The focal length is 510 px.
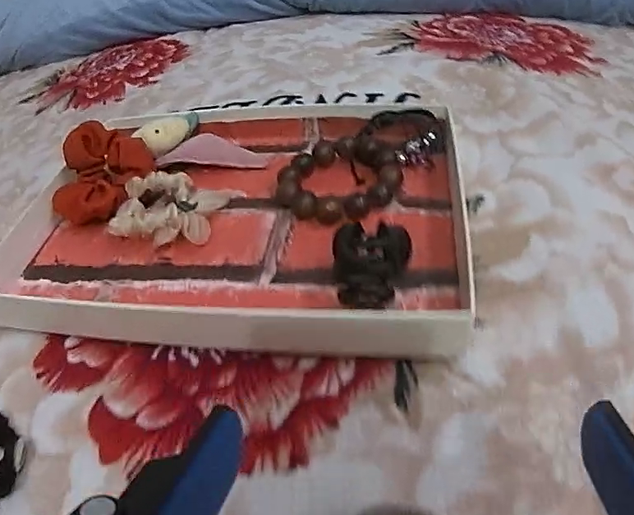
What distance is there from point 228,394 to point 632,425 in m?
0.207

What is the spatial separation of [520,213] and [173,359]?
249mm

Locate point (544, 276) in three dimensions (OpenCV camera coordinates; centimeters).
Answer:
(13.9, 1.1, 28.8)

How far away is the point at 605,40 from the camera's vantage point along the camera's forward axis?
24.03 inches

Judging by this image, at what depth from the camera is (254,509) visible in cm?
20.9

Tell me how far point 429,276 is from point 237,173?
0.637 ft

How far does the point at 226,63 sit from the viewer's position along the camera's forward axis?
633mm

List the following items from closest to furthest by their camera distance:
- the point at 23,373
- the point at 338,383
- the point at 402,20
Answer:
the point at 338,383 → the point at 23,373 → the point at 402,20

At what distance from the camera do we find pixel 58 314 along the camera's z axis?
28.4 centimetres

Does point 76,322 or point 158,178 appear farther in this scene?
point 158,178

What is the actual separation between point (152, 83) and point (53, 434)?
517mm

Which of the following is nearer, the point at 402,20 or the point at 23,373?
the point at 23,373

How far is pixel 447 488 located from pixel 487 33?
627mm

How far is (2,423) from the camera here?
0.803ft

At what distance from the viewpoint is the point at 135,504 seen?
80 millimetres

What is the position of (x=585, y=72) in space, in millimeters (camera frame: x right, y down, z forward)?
(307, -223, 508)

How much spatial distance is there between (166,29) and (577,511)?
2.889 feet

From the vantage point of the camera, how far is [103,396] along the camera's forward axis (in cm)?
26.7

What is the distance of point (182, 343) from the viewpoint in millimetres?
282

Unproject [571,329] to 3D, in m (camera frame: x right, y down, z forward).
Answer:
(0.140, 0.040, 0.254)

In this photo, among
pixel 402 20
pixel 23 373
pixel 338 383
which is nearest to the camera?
pixel 338 383

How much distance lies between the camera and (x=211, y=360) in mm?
282
